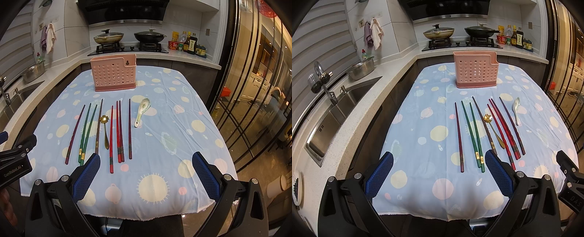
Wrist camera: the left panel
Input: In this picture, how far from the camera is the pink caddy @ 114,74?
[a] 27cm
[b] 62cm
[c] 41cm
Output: [c]
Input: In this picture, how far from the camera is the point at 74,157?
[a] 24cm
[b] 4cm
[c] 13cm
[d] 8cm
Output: [a]
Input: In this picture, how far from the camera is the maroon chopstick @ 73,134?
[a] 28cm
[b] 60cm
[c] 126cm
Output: [a]
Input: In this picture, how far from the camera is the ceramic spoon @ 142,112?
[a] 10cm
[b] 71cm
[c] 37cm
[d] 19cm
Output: [c]
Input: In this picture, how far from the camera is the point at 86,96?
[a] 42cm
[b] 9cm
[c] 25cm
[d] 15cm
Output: [a]
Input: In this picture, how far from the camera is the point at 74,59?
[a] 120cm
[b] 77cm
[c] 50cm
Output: [b]
